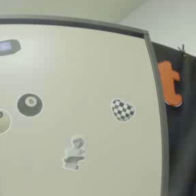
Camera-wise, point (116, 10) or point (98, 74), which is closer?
The nearer one is point (98, 74).
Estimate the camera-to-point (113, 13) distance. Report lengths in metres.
About 2.761 meters from the camera.
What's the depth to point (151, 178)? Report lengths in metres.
I'd estimate 0.380 meters.
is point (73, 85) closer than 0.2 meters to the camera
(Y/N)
N.
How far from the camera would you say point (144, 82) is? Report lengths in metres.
Somewhere near 0.451 meters.
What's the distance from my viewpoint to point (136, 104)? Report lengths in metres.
Its depth is about 0.424 meters.
